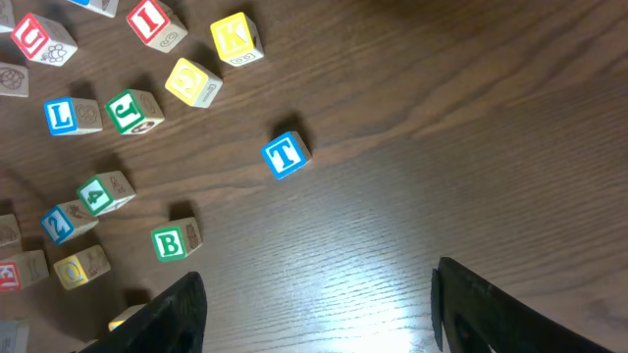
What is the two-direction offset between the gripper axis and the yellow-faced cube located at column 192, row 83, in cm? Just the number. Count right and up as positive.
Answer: [-10.0, 3.1]
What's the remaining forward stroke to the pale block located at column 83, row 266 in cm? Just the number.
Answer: 17.0
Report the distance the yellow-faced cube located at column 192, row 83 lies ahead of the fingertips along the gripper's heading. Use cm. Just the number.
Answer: 19.9
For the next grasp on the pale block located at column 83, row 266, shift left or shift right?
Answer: left
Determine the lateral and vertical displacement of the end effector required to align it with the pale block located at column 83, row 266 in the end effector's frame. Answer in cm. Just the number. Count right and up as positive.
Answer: [-22.4, -13.9]
